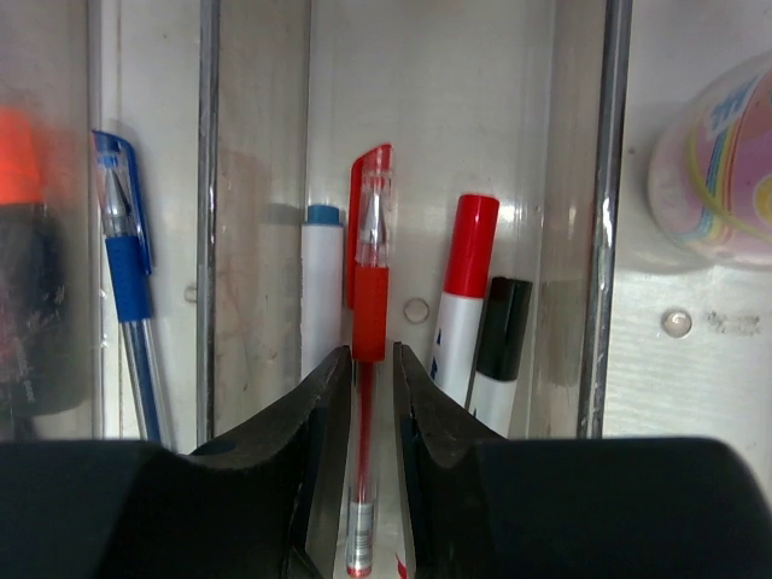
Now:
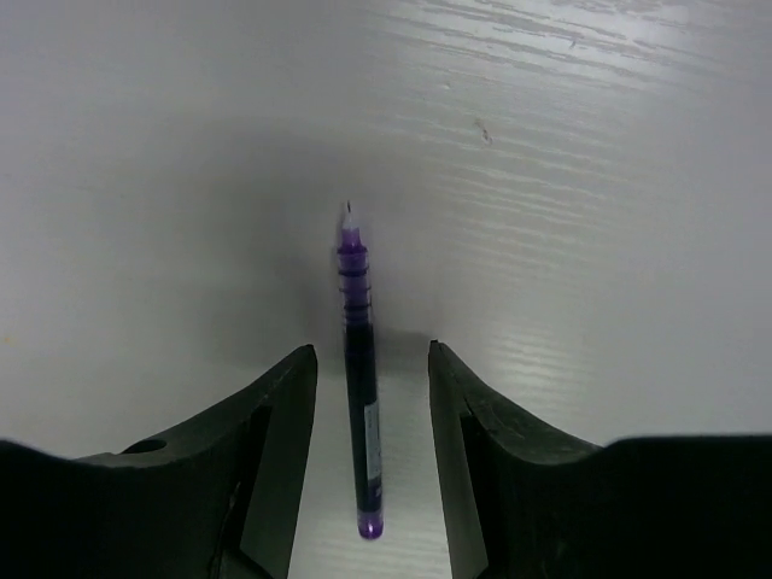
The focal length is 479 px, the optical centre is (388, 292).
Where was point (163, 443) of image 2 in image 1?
on the gripper
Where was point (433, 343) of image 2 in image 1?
on the gripper
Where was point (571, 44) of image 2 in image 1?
out of view
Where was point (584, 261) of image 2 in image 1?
out of view
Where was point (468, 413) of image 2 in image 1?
on the gripper
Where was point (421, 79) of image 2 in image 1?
out of view
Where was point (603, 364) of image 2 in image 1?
out of view
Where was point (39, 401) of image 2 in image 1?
out of view
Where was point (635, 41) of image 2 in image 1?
out of view
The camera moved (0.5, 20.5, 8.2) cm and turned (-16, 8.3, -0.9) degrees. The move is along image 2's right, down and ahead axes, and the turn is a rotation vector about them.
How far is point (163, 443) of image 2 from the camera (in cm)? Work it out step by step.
Same point in image 1: it moves with the camera, so can't triangulate
Estimated depth ≈ 7.5 cm
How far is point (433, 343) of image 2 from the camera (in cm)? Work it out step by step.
Same point in image 1: it moves with the camera, so can't triangulate
Estimated depth ≈ 15.0 cm
